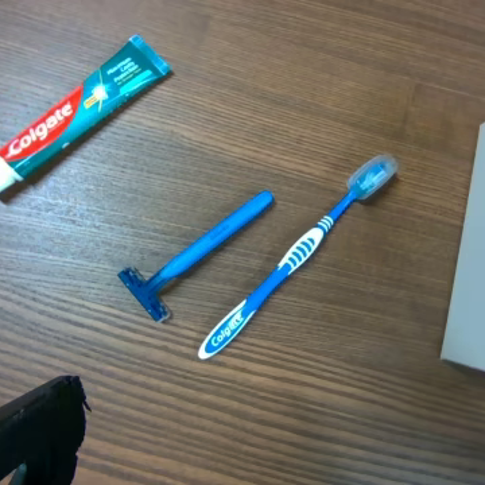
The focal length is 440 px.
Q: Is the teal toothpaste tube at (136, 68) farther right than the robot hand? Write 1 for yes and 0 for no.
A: 0
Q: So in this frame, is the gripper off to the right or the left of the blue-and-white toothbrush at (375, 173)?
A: left
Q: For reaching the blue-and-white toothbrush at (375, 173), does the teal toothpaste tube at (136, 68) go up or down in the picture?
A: down
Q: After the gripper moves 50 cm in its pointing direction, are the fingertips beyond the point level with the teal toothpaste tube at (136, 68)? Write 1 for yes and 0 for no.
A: 1
